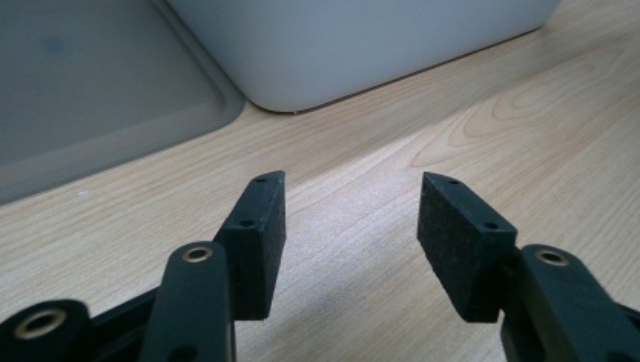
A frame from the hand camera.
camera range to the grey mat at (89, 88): 20.1 centimeters
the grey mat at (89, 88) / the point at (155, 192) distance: 9.9 centimeters
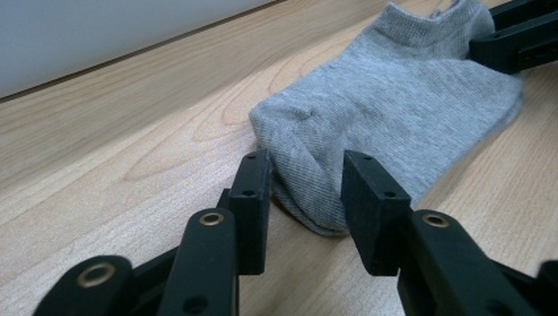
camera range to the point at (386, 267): 7.3 centimeters
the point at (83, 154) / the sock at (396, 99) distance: 13.4 centimeters
